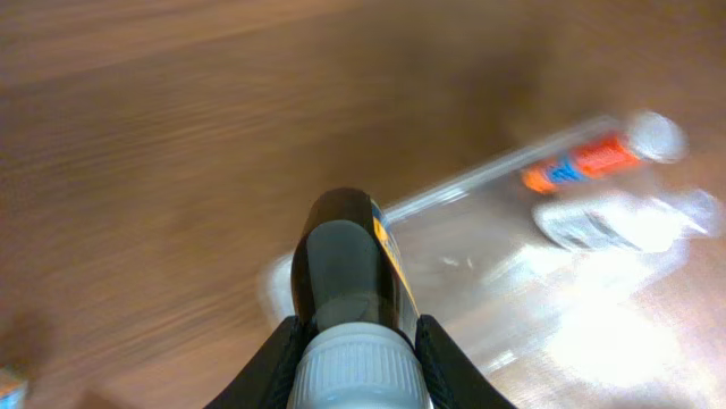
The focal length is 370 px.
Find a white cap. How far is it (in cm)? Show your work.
Pixel: (656, 138)
Edge pixels: (646, 158), (667, 118)
Size in the image = sqrt((667 - 646)^2 + (158 - 118)^2) = 45 px
Real size ≈ 3.1 cm
Depth = focal length * real size / size in the image = 370 * 3.1 / 45 = 25.5 cm
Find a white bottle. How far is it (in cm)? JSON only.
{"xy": [621, 220], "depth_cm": 29.8}
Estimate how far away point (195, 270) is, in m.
0.334
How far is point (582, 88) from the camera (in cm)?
42.4
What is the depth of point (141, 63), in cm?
35.5
